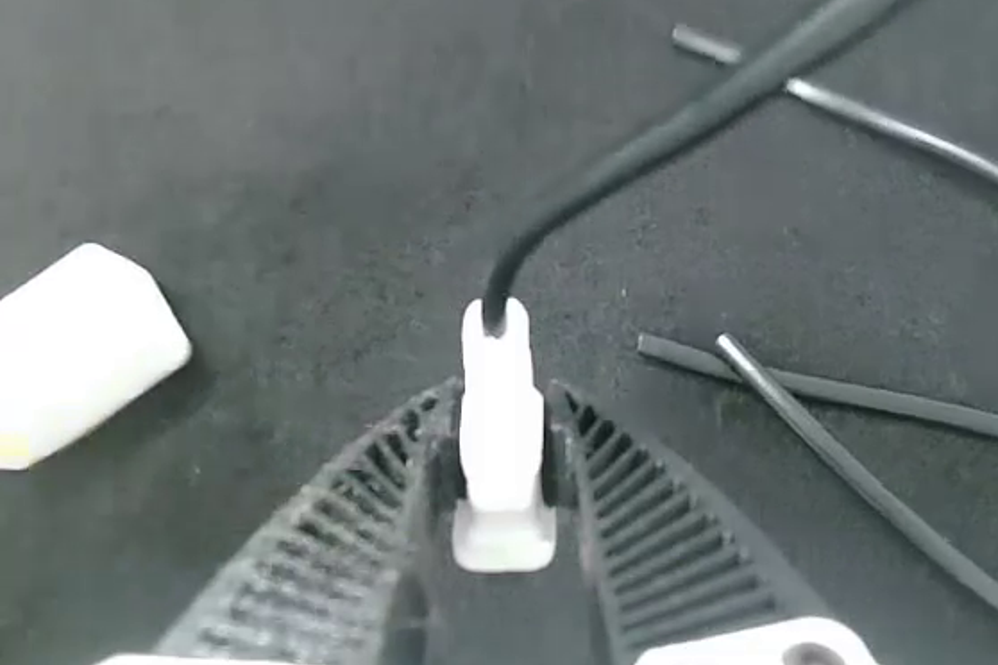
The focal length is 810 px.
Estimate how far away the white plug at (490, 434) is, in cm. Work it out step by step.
Real span ~ 1.2 cm
Edges: (460, 434), (542, 434)
Span in pixels = 542 - 460 = 82 px
Distance = focal length * real span / span in pixels = 810 * 1.2 / 82 = 11.9 cm
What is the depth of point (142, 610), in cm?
17.7
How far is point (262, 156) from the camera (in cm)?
21.1
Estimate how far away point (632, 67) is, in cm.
21.0
